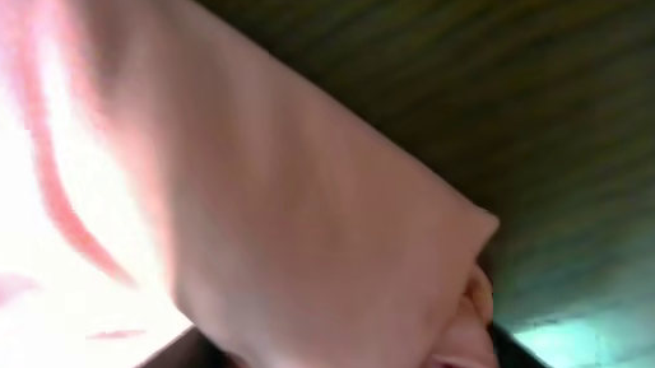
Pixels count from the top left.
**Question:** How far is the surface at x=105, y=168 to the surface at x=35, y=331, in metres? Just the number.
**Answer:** 0.061

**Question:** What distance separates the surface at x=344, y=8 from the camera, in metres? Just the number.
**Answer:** 0.074

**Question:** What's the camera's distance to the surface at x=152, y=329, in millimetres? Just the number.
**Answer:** 96

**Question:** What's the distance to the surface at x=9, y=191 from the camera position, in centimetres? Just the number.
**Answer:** 8.2

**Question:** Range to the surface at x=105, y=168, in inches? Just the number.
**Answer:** 2.9

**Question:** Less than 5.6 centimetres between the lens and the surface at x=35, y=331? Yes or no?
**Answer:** No

